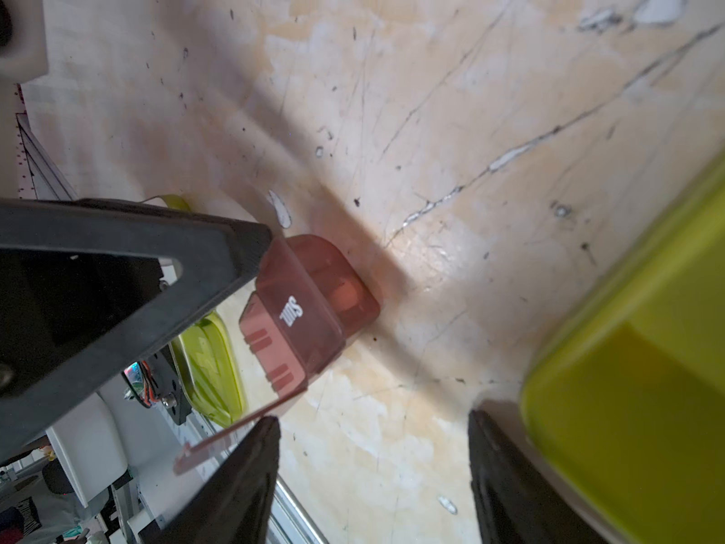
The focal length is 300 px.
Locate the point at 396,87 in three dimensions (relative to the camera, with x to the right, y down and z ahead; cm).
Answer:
(1.0, -4.9, 8.5)

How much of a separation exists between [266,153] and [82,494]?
25.58 inches

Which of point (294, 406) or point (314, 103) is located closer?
point (314, 103)

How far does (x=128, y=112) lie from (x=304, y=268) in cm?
18.5

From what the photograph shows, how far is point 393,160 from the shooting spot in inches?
3.62

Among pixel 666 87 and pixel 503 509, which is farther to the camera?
pixel 503 509

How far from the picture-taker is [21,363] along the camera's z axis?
0.09 m

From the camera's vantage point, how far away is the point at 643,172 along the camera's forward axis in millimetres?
59

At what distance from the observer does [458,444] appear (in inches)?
4.14

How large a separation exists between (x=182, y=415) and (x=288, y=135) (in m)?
0.25

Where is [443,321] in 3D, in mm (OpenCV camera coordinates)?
(26, 14, 96)

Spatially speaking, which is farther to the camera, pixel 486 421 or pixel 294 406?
pixel 294 406

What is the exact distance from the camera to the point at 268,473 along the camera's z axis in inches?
3.79

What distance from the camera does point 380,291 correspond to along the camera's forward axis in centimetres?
10.8

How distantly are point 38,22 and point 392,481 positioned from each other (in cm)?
21.5

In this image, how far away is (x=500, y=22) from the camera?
0.07 m

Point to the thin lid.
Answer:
(234, 435)

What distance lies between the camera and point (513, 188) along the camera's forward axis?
74 millimetres
